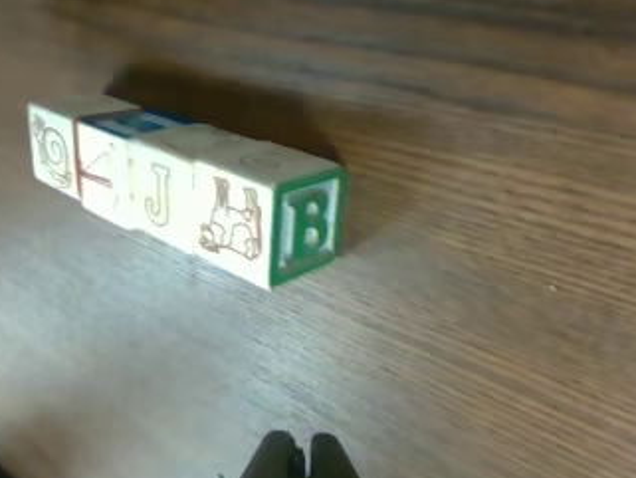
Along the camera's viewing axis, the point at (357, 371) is 19.9 cm out.
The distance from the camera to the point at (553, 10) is 13.5 cm.
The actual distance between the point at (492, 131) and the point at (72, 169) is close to 14.3 cm.
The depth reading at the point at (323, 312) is 20.2 cm.
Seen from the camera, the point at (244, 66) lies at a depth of 19.6 cm.
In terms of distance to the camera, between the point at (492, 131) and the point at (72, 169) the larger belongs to the point at (72, 169).
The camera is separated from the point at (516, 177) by 15.0 cm.
